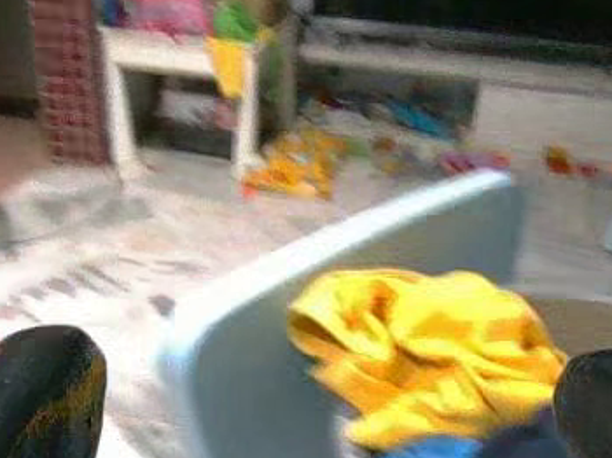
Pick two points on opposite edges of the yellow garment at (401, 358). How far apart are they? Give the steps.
Real size ≈ 13.3 cm
Edge pixels: (316, 362), (556, 351)
Size in the image = √((556 − 316)² + (362 − 351)²) = 240 px
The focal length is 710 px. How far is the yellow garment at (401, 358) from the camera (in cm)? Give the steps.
Distance = focal length × real size / size in the image = 710 × 13.3 / 240 = 39.3 cm
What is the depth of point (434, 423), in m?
0.357
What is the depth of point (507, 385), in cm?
34.9
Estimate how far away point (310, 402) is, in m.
0.471
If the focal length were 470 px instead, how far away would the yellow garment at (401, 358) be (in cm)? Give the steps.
Distance = focal length × real size / size in the image = 470 × 13.3 / 240 = 26.0 cm
